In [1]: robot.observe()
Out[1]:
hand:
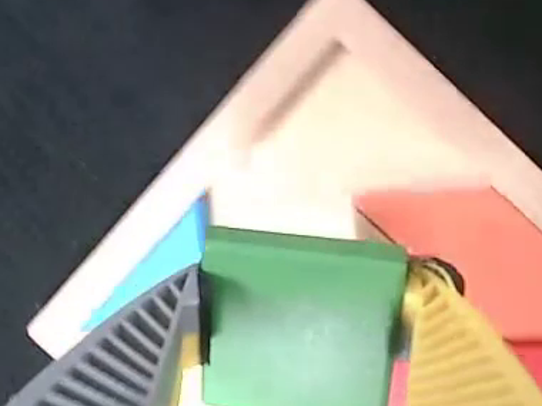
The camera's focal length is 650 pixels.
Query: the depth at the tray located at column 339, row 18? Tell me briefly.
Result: Approximately 0.143 metres.
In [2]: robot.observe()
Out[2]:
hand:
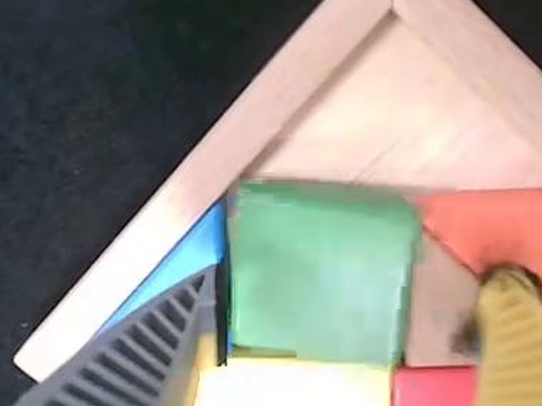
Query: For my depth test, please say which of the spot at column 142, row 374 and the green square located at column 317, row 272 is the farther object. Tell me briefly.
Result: I think the green square located at column 317, row 272.
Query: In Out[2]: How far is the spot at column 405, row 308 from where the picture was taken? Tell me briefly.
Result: Roughly 0.131 metres from the viewpoint.
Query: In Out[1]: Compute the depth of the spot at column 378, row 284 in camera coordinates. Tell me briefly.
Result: Roughly 0.118 metres from the viewpoint.
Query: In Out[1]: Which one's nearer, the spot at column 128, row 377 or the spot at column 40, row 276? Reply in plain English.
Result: The spot at column 128, row 377, by the look of it.
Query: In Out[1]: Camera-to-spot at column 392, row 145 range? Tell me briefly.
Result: Approximately 0.151 metres.
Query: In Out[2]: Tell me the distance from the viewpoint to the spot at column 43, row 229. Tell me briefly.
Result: That's 0.133 metres.
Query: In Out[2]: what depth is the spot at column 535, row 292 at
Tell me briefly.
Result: It's about 0.126 metres away.
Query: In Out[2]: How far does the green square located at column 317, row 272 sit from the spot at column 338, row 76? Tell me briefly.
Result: My estimate is 0.038 metres.
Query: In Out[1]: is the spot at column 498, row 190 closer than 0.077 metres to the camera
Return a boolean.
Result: false
